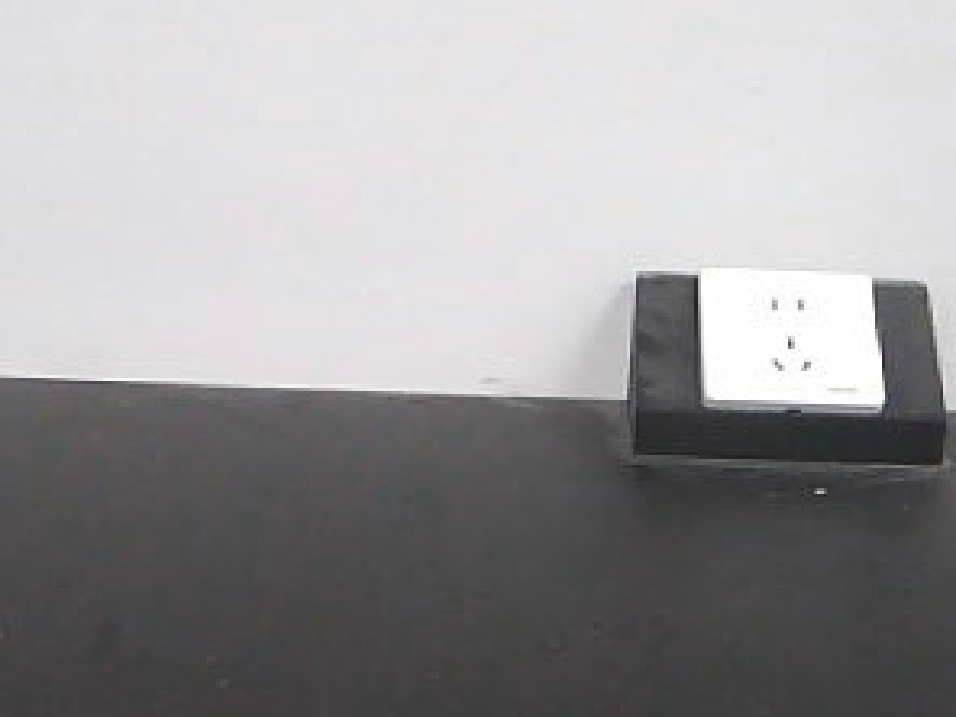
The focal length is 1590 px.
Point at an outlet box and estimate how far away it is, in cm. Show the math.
Pixel: (786, 340)
Edges: (702, 340), (876, 340)
Apparent size = 876 − 702 = 174 px
Physical size ≈ 8.4 cm
Distance from the camera = focal length × physical size ÷ apparent size = 1590 × 8.4 ÷ 174 = 76.8 cm
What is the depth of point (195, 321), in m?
0.821
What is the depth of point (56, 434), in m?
0.756
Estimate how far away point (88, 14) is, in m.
0.757
